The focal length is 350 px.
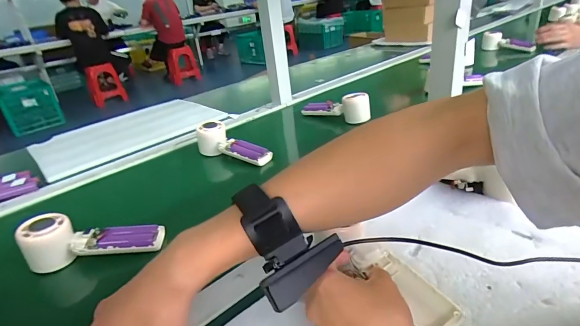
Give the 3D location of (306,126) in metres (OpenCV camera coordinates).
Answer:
(0.039, -0.085, 0.808)

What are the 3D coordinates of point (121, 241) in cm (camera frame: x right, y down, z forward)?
(-21.4, 9.9, 44.2)

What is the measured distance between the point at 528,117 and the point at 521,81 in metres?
0.027

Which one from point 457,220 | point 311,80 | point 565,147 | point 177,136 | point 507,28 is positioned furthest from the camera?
point 507,28

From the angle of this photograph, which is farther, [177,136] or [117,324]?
[177,136]

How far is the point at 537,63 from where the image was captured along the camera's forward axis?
0.235 m

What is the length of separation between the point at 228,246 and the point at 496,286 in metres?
0.262

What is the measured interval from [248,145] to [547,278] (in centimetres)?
47.2

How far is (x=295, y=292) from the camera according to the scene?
0.871ft

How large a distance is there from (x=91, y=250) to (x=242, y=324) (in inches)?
9.43

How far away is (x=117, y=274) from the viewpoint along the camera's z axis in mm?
461

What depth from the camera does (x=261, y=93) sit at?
1277 millimetres

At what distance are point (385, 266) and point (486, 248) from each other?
0.401 ft

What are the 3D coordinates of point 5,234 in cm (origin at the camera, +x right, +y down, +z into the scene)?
(-43.4, 10.9, 53.2)

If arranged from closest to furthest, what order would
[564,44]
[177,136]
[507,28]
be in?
1. [177,136]
2. [564,44]
3. [507,28]

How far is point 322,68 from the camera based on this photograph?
1.424 metres

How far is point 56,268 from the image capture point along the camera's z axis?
43.5cm

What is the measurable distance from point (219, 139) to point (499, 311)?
1.696 ft

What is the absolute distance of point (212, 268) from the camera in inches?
9.51

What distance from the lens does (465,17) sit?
52.0 centimetres

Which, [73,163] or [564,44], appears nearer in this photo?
[73,163]

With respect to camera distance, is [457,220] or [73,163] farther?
[73,163]

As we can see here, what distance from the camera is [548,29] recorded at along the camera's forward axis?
1.122m
